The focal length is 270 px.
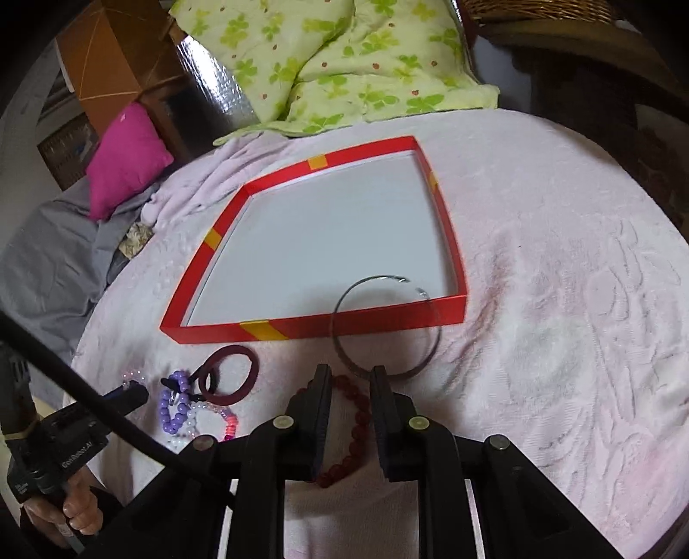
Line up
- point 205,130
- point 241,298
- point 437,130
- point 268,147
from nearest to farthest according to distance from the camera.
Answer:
point 241,298 → point 437,130 → point 268,147 → point 205,130

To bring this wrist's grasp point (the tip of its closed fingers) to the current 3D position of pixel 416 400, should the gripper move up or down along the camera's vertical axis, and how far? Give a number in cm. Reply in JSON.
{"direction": "down", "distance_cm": 2.0}

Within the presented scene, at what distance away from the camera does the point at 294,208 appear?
304mm

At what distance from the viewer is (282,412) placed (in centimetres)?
16.1

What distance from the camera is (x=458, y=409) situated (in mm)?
127

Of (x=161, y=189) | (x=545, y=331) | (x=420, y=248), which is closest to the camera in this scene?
(x=545, y=331)

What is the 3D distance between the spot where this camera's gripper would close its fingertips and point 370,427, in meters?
0.038

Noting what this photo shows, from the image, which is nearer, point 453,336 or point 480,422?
point 480,422

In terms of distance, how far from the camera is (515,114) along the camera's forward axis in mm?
373

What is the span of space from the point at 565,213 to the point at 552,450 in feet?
0.720

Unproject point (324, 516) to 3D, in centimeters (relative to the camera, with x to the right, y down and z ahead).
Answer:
(-1.4, 12.1, 11.3)

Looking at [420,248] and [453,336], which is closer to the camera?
[453,336]

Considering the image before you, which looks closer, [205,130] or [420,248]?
[420,248]

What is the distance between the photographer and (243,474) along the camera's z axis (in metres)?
0.055

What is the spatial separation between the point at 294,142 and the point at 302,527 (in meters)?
0.673

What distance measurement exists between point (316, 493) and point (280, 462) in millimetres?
85

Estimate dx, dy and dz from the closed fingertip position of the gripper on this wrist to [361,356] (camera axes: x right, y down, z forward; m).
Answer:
(0.007, -0.002, 0.039)

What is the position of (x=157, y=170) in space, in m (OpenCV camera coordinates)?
(-0.615, -0.424, 0.602)

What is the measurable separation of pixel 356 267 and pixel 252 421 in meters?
0.142

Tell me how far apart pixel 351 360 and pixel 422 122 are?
488 mm

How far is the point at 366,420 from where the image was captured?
0.467ft

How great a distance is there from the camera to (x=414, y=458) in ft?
0.221

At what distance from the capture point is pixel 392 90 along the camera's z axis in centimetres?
53.3

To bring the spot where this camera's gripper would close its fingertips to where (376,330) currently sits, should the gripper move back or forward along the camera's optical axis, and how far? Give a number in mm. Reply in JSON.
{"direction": "forward", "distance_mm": 43}

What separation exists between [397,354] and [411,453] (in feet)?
0.309

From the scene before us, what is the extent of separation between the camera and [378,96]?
0.545m

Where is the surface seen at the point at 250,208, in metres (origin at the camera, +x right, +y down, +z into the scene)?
(-0.146, -0.140, 0.354)
